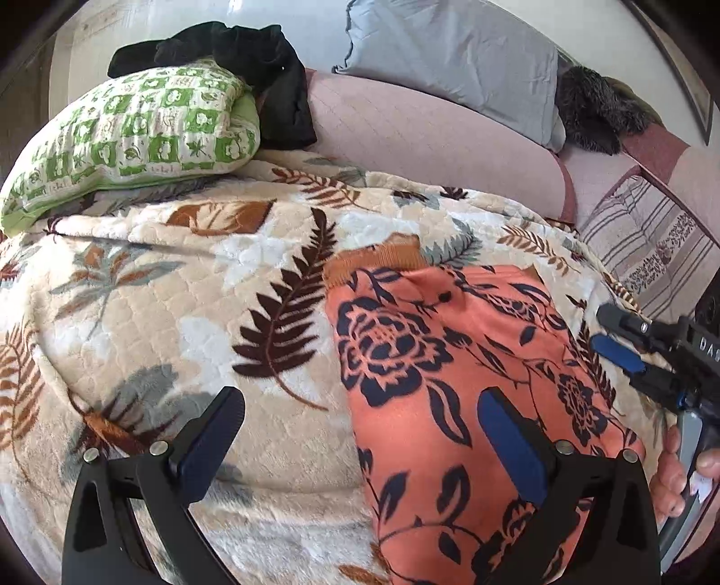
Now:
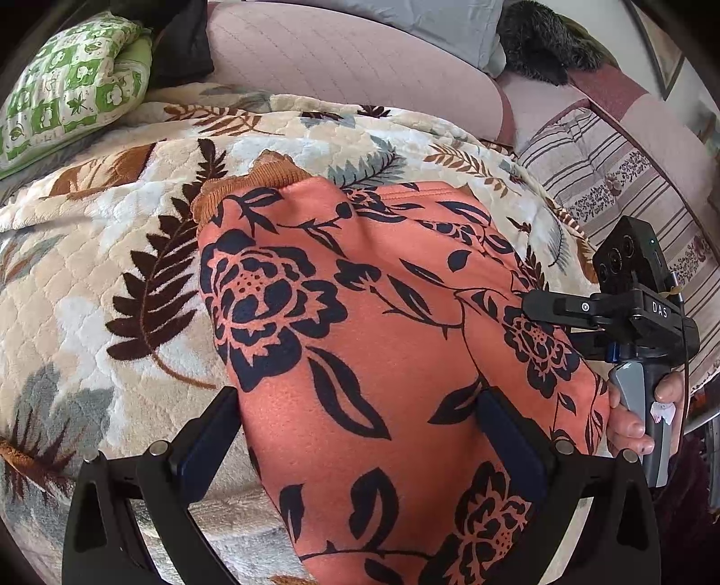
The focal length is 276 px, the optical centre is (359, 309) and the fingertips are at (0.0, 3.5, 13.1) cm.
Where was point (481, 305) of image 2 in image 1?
[542, 370]
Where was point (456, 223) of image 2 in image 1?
[525, 302]
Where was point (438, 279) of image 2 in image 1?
[510, 352]
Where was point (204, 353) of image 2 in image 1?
[321, 383]
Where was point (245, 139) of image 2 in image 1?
[349, 213]
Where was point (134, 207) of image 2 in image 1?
[258, 257]
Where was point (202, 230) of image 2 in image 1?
[332, 289]
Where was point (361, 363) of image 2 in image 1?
[463, 393]
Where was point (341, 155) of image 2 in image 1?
[430, 236]
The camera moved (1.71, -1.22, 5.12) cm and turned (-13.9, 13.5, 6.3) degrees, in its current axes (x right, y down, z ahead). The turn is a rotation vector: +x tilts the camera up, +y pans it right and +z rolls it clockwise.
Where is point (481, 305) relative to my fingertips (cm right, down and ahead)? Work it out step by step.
In image 1: (542, 370)
Lens distortion: too large to triangulate
Estimated depth ~ 14.6 cm
Right of the camera ~ 6.9 cm
Down from the camera ~ -0.2 cm
Offset = (right, down, depth) - fingertips = (6.9, -0.2, 14.6) - (0.0, 3.5, 13.1) = (6.9, -3.7, 1.5) cm
Would the fingertips close on that exact spot? no
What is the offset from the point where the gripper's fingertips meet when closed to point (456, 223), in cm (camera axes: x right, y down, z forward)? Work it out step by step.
In image 1: (525, 302)
Lens distortion: too large to triangulate
Estimated depth ~ 20.5 cm
Right of the camera ~ 7.8 cm
Down from the camera ~ -6.9 cm
Offset = (right, down, depth) - fingertips = (7.8, -6.9, 20.5) - (0.0, 3.5, 13.1) = (7.8, -10.4, 7.4) cm
Would the fingertips close on that exact spot? no
